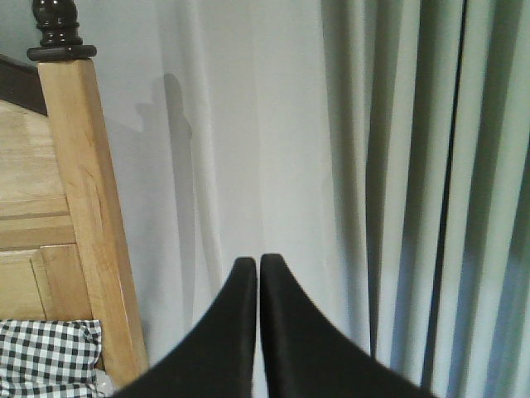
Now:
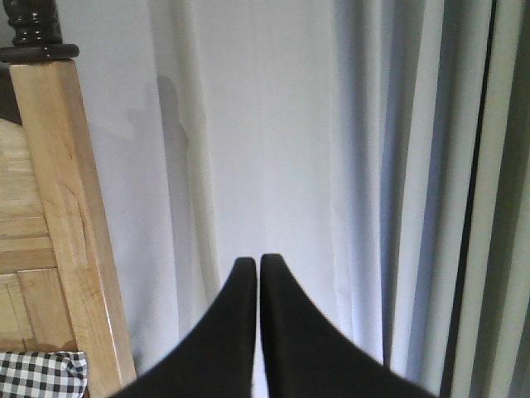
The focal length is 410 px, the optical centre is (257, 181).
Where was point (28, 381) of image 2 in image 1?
[49, 346]
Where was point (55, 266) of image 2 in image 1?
[74, 242]
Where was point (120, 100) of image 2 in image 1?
[130, 95]
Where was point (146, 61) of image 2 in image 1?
[154, 60]
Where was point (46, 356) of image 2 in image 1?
[65, 324]
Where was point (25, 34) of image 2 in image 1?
[51, 36]
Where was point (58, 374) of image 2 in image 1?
[76, 340]
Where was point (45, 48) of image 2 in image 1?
[69, 48]
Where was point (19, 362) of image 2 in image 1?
[41, 329]
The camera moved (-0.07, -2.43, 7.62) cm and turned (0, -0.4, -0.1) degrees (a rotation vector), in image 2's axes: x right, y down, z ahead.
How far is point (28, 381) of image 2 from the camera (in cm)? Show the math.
Same point in image 1: (49, 346)
Lens distortion: small
Without the rotation = (49, 346) rotated by (0, 0.4, 0.1) degrees = (52, 345)
Parallax in y = 345 - 381 = -36 px
Pixels from centre = 345 - 181 = 164 px
Depth = (focal length * move down - pixels from centre * move ahead) / parallax = (410 * (-2.43) - 164 * 7.62) / (-36) = (-996.3 - 1249.68) / (-36) = -2245.98 / (-36) = 62.4 cm
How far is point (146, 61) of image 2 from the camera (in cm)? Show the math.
Same point in image 1: (154, 60)
Lens distortion: small
Without the rotation = (154, 60) rotated by (0, 0.4, 0.1) degrees = (157, 60)
Parallax in x = 157 - 146 = 11 px
Pixels from centre = 157 - 257 = -100 px
Depth = (focal length * move right - pixels from centre * move ahead) / parallax = (410 * (-0.07) - (-100) * 7.62) / 11 = (-28.7 - (-762)) / 11 = 733.3 / 11 = 66.7 cm
